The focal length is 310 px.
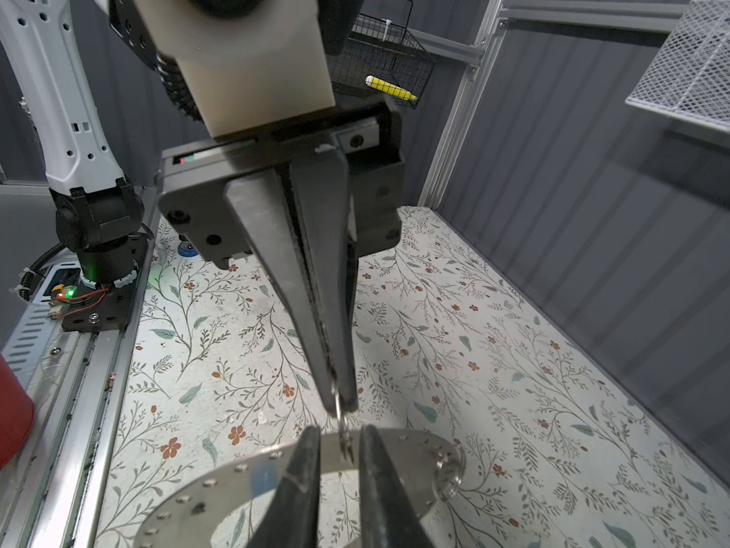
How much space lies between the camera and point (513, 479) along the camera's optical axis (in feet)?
1.23

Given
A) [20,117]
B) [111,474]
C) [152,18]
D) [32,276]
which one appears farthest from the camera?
[20,117]

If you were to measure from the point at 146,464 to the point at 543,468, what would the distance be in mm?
443

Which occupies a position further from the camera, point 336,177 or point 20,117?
point 20,117

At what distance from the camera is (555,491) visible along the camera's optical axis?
0.38m

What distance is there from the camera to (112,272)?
40.7 centimetres

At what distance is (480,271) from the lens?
72.4 centimetres

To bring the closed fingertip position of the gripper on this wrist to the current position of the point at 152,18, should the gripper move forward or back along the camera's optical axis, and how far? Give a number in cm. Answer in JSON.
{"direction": "back", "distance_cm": 3.0}

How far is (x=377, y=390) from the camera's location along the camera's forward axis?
1.368ft

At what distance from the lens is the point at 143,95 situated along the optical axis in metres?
0.57

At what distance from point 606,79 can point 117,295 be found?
860 millimetres

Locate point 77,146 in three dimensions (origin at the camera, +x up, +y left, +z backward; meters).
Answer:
(0.134, 0.323, -0.316)

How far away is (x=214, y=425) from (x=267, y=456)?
10.73 inches

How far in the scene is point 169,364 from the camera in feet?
1.20

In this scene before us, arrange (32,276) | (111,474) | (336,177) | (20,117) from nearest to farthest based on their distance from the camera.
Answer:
(336,177) < (111,474) < (32,276) < (20,117)

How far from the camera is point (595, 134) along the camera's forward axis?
1.921 feet

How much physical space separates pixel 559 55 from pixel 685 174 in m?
0.32

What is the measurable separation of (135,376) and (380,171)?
37.9 cm

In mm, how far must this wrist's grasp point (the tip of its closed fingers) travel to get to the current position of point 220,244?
98

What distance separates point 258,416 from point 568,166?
2.257 feet

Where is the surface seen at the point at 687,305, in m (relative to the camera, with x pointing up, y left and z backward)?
(-0.043, -0.475, -0.496)

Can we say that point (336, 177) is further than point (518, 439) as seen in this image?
No

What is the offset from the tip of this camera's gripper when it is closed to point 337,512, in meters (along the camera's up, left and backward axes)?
(-0.168, 0.020, -0.206)

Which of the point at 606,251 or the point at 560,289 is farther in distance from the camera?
the point at 560,289

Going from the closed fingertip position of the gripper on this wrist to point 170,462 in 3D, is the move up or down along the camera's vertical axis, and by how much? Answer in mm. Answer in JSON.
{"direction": "down", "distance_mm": 125}

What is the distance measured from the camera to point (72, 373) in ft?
1.07

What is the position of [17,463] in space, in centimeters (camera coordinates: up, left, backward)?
(-16.1, 31.5, -25.6)
